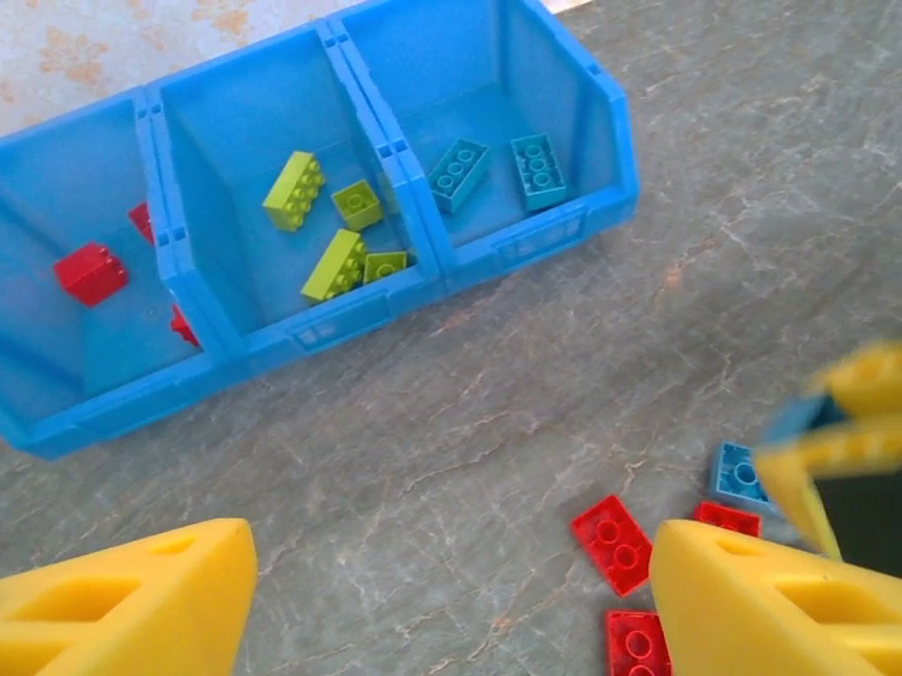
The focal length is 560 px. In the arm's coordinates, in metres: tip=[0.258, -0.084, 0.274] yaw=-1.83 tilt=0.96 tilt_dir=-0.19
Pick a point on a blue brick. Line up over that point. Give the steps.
Blue brick: pixel (543, 182)
Spot straight below the gripper: (500, 616)
Gap right in the picture ≈ 0.051 m
Gap up in the picture ≈ 0.317 m
Picture right, in the arm's axes = (cos(yaw), sin(yaw)) = (cos(-1.83), sin(-1.83)) = (-0.256, -0.967)
Picture up, in the arm's axes = (-sin(yaw), cos(yaw)) = (0.967, -0.256)
Move = gap right × picture right + gap up × picture up = 0.051 × (-0.256, -0.967) + 0.317 × (0.967, -0.256) = (0.293, -0.130) m
Goal = tip + move = (0.258, -0.084) + (0.293, -0.130) = (0.551, -0.214) m
Length of the move = √(0.293² + (-0.130)²) = 0.321 m
Lined up already (within 0.02 m)? 0.321 ≥ 0.02, so no
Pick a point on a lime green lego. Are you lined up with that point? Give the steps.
Lime green lego: pixel (296, 189)
Spot straight below the gripper: (500, 616)
Gap right in the picture ≈ -0.155 m
Gap up in the picture ≈ 0.323 m
Picture right, in the arm's axes = (cos(yaw), sin(yaw)) = (cos(-1.83), sin(-1.83)) = (-0.256, -0.967)
Picture up, in the arm's axes = (-sin(yaw), cos(yaw)) = (0.967, -0.256)
Move = gap right × picture right + gap up × picture up = -0.155 × (-0.256, -0.967) + 0.323 × (0.967, -0.256) = (0.352, 0.067) m
Goal = tip + move = (0.258, -0.084) + (0.352, 0.067) = (0.610, -0.017) m
Length of the move = √(0.352² + 0.067²) = 0.358 m
Lined up (within 0.02 m)? 0.358 ≥ 0.02, so no
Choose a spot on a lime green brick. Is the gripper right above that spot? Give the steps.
Lime green brick: pixel (358, 204)
Spot straight below the gripper: (500, 616)
Gap right in the picture ≈ -0.102 m
Gap up in the picture ≈ 0.306 m
Picture right, in the arm's axes = (cos(yaw), sin(yaw)) = (cos(-1.83), sin(-1.83)) = (-0.256, -0.967)
Picture up, in the arm's axes = (-sin(yaw), cos(yaw)) = (0.967, -0.256)
Move = gap right × picture right + gap up × picture up = -0.102 × (-0.256, -0.967) + 0.306 × (0.967, -0.256) = (0.322, 0.020) m
Goal = tip + move = (0.258, -0.084) + (0.322, 0.020) = (0.580, -0.064) m
Length of the move = √(0.322² + 0.020²) = 0.323 m
Lined up (within 0.02 m)? 0.323 ≥ 0.02, so no
